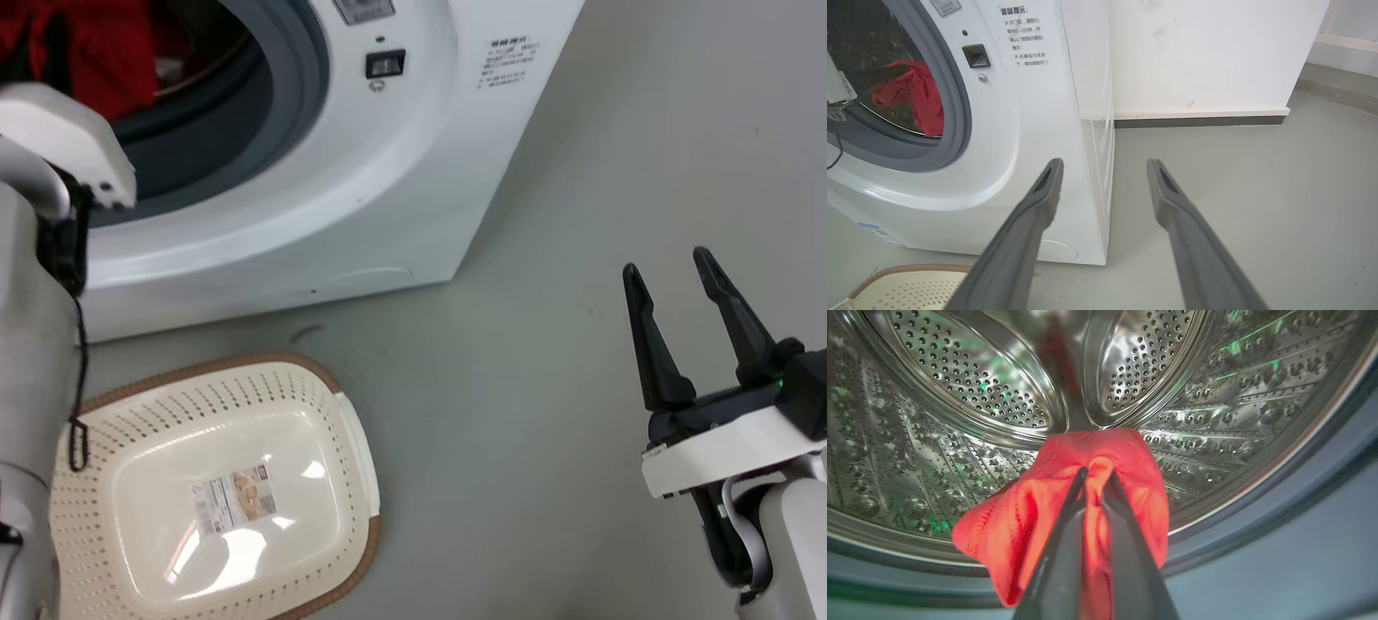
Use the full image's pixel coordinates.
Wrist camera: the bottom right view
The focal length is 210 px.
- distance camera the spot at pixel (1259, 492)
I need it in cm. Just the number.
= 16.1
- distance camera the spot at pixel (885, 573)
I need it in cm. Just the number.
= 13.2
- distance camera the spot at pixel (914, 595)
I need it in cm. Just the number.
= 13.6
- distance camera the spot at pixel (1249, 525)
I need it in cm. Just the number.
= 15.7
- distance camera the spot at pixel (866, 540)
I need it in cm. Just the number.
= 13.2
